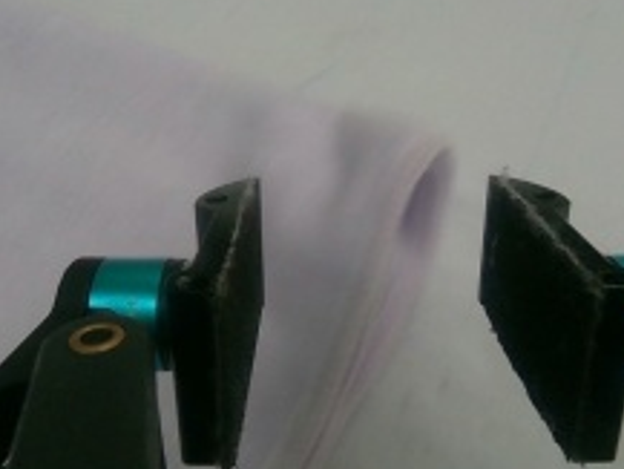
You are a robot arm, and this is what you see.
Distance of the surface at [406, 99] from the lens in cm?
19.8cm.
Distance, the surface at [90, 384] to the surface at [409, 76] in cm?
16.7cm.
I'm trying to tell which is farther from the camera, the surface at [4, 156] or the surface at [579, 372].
The surface at [4, 156].
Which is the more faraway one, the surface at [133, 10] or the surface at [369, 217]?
The surface at [133, 10].
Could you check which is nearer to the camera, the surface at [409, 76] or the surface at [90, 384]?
The surface at [90, 384].
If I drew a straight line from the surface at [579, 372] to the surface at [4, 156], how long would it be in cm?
17.7cm.
